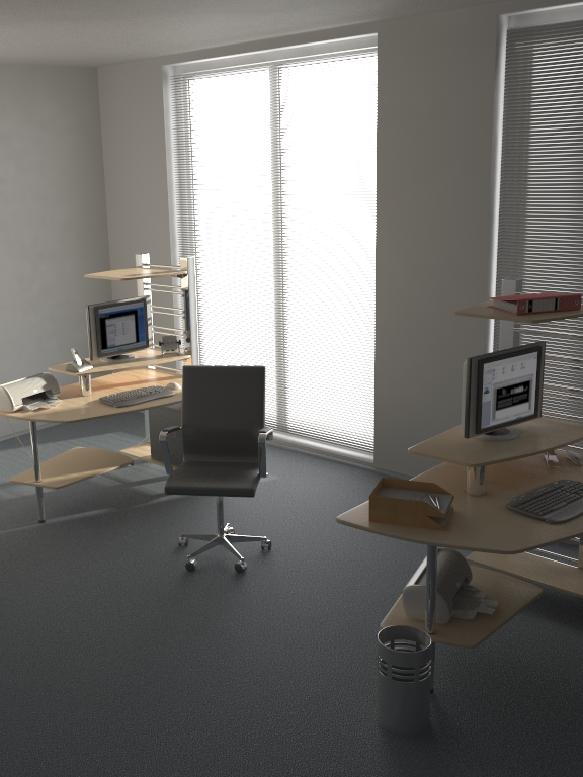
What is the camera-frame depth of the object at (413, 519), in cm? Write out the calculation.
Edge pixels: (368, 516), (448, 523)
Real span across the view: about 33.5 cm
Apparent span = sqrt((448 - 368)^2 + (523 - 516)^2) = 80 px
Focal length: about 900 px
Depth = focal length * real span / apparent span = 900 * 33.5 / 80 = 376.9 cm
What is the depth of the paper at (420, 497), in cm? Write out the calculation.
Edge pixels: (382, 487), (449, 505)
Real span across the view: about 29.1 cm
Apparent span = sqrt((449 - 382)^2 + (505 - 487)^2) = 69 px
Depth = focal length * real span / apparent span = 900 * 29.1 / 69 = 379.6 cm
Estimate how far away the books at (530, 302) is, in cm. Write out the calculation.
Edge pixels: (489, 305), (581, 301)
Real span across the view: about 42.8 cm
Apparent span = sqrt((581 - 489)^2 + (305 - 301)^2) = 92 px
Depth = focal length * real span / apparent span = 900 * 42.8 / 92 = 418.7 cm
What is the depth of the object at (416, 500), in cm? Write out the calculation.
Edge pixels: (370, 493), (451, 502)
Real span across the view: about 33.8 cm
Apparent span = sqrt((451 - 370)^2 + (502 - 493)^2) = 81 px
Depth = focal length * real span / apparent span = 900 * 33.8 / 81 = 375.6 cm
